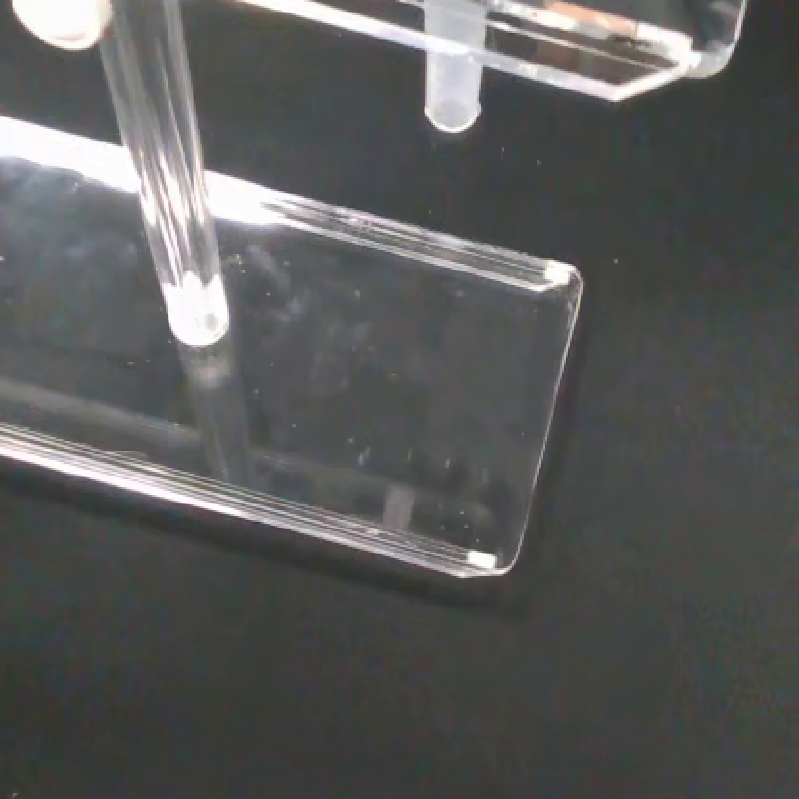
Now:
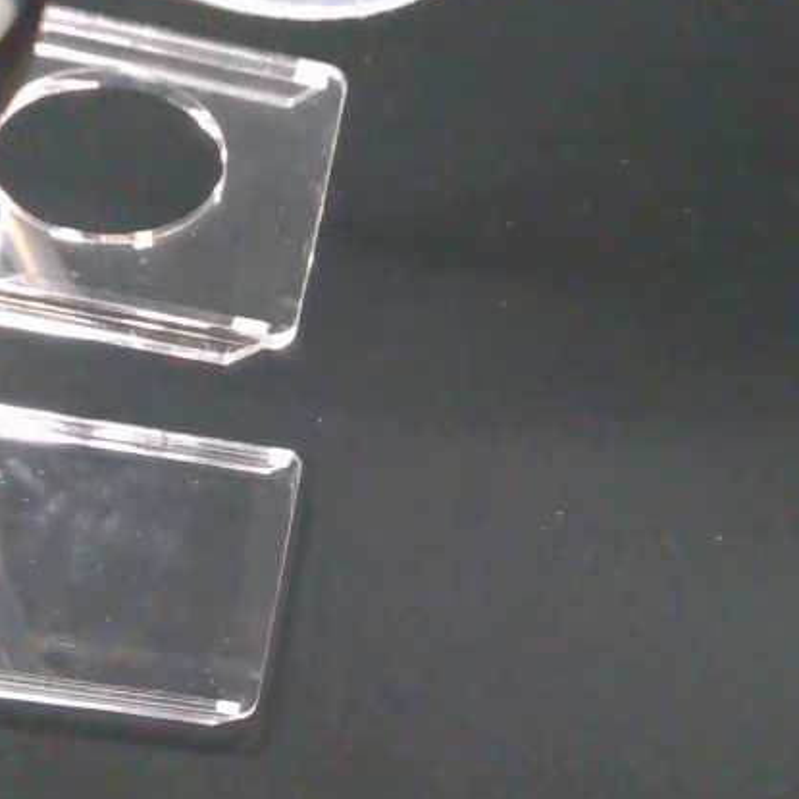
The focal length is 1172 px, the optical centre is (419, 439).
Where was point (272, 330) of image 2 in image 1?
[697, 47]
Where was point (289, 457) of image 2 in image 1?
[569, 273]
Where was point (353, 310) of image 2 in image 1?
[657, 102]
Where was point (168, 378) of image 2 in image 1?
[433, 167]
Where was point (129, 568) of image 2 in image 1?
[377, 386]
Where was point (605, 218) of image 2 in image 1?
out of view
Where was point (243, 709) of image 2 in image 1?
[499, 564]
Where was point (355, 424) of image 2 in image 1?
[650, 242]
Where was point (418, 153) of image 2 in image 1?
out of view
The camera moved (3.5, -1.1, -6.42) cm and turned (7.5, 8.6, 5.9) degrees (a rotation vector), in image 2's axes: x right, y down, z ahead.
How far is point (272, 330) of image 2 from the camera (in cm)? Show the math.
In image 1: (697, 47)
Lens distortion: small
Without the rotation = (697, 47) rotated by (-7.5, -8.6, -5.9) degrees = (479, 202)
Parallax in x = 479 - 272 = 207 px
Pixels from centre = 479 - 419 = 60 px
Depth = (focal length * move right - pixels from centre * move ahead) / parallax = (1172 * 3.5 - 60 * (-6.42)) / 207 = (4102 - (-385.2)) / 207 = 4487.2 / 207 = 21.7 cm
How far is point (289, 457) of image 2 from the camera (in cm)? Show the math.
In image 1: (569, 273)
Lens distortion: small
Without the rotation = (569, 273) rotated by (-7.5, -8.6, -5.9) degrees = (382, 423)
Parallax in x = 382 - 289 = 93 px
Pixels from centre = 382 - 419 = -37 px
Depth = (focal length * move right - pixels from centre * move ahead) / parallax = (1172 * 3.5 - (-37) * (-6.42)) / 93 = (4102 - 237.54) / 93 = 3864.46 / 93 = 41.6 cm
